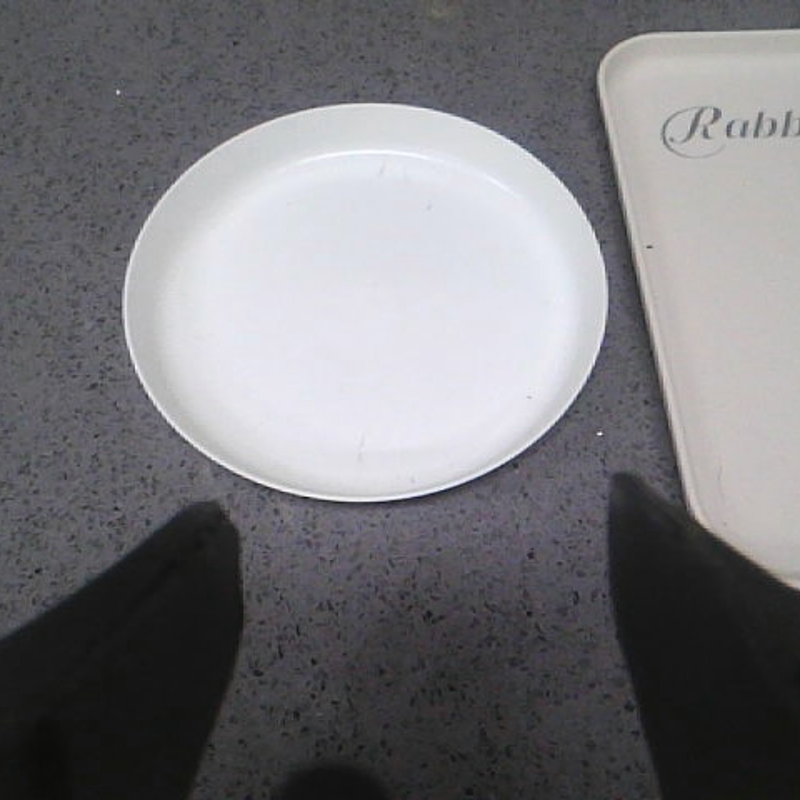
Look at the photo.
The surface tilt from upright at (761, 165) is 87°.
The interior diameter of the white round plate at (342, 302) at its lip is 17 centimetres.
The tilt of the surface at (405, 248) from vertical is 88°.
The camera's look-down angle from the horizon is 62°.
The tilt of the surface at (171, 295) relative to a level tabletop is 35°.
